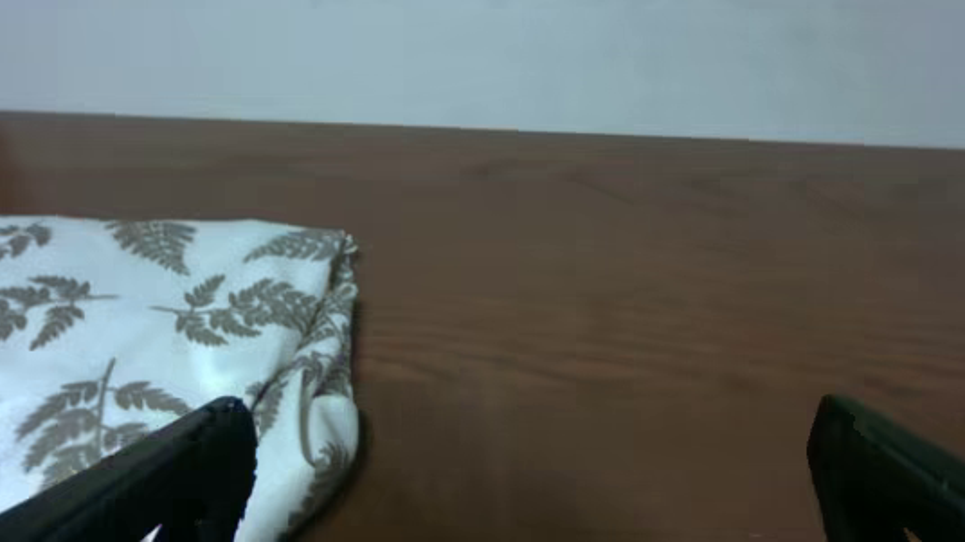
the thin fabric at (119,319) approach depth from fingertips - 14.8 cm
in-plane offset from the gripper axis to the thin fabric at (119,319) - left by 18.5 cm; down by 8.7 cm
